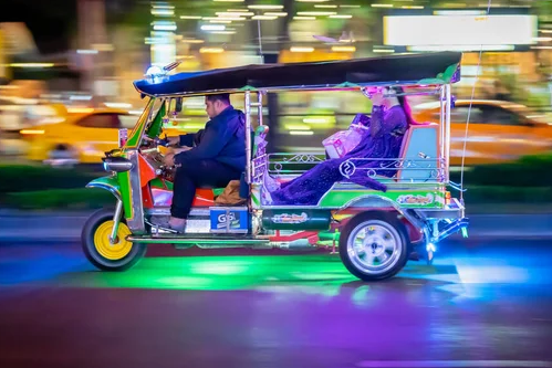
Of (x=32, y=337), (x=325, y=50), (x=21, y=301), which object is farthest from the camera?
(x=325, y=50)

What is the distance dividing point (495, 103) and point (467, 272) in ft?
33.7

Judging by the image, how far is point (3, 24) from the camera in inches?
782

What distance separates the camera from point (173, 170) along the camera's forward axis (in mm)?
9878

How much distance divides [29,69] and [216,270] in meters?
11.8

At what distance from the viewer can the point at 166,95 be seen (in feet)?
31.4

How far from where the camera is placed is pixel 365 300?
27.6 ft

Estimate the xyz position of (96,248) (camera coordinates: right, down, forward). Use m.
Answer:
(-1.87, 0.67, 9.81)

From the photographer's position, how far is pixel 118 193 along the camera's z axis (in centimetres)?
964

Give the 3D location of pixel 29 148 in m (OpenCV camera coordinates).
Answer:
(-5.43, -0.78, 20.59)

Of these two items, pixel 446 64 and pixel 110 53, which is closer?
pixel 446 64

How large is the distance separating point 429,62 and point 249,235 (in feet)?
8.05

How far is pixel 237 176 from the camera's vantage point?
9.70 metres

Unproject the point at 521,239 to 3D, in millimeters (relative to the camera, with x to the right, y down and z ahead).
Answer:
(3214, 723, 12395)

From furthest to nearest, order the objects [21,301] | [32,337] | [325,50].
[325,50], [21,301], [32,337]

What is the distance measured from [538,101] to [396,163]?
9.40 metres

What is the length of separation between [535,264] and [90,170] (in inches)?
325

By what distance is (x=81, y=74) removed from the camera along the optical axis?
63.0 ft

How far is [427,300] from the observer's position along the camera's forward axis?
8.40m

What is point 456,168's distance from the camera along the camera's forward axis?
1475cm

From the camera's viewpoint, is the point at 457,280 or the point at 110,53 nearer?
the point at 457,280

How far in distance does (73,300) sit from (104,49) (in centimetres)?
1137

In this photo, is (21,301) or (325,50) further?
(325,50)
